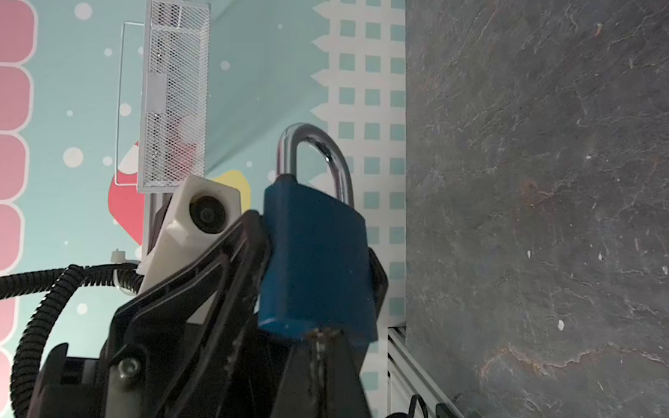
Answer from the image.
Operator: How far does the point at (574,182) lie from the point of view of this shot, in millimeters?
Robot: 327mm.
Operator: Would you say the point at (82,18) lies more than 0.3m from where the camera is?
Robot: Yes.
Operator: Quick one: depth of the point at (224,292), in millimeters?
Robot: 109mm.
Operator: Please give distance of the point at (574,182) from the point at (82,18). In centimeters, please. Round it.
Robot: 74cm.
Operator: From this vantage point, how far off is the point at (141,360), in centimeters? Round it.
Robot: 14cm.
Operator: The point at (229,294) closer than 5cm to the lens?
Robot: No.
